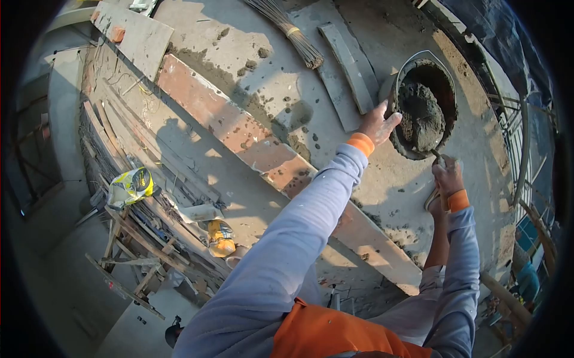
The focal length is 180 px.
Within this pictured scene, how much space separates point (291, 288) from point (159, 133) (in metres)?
1.583

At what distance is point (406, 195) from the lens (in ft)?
1.946

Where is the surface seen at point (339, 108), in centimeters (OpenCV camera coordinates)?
(16.0, -21.8, 51.7)

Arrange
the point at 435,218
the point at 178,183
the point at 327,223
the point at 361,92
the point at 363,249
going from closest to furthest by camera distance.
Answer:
the point at 327,223
the point at 361,92
the point at 435,218
the point at 363,249
the point at 178,183

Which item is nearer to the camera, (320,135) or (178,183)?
(320,135)

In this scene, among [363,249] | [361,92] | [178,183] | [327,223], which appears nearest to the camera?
[327,223]

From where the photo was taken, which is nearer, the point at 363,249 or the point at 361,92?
the point at 361,92

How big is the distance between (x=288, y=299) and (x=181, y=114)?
1299 millimetres

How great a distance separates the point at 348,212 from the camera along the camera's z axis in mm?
552

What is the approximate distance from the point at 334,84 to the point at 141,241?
80.09 inches

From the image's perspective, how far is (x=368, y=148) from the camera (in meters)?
0.331

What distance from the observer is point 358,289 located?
1396 mm

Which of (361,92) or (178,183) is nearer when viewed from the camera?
(361,92)

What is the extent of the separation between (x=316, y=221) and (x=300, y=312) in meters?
0.155

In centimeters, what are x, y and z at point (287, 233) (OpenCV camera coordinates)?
(0.0, 8.4, 28.2)

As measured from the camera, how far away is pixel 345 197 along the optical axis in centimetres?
32.8

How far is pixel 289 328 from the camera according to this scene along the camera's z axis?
0.178 meters

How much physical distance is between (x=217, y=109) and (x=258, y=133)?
0.568 ft

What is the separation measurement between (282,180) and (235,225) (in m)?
0.960

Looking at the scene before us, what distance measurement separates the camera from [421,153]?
1.278 feet

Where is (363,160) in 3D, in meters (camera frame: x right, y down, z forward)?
(0.144, -0.036, 0.326)

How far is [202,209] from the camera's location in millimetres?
1332

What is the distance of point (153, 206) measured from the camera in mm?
1509
